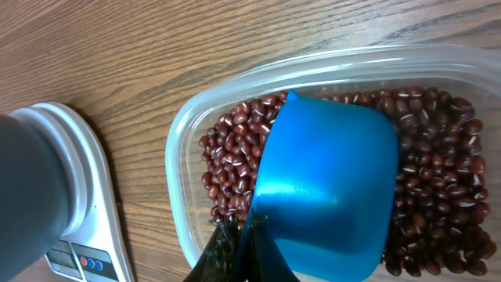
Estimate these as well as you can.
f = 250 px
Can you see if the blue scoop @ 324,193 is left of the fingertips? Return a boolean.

False

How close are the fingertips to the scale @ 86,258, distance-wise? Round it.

The distance separating the scale @ 86,258 from the fingertips is 29 cm.

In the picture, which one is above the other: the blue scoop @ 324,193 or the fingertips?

The blue scoop @ 324,193 appears above the fingertips in the picture.

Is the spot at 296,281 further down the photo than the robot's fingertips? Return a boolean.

True.

